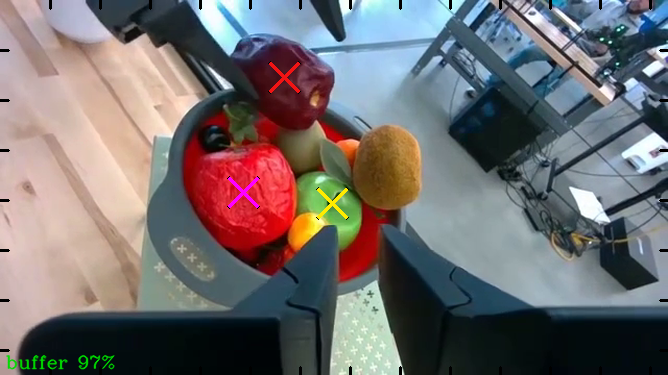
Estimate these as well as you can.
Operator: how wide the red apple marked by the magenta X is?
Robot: 2.7 inches.
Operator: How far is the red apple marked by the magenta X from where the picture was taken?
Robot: 8.6 inches.
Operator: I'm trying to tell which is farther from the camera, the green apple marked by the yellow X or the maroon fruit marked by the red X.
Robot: The green apple.
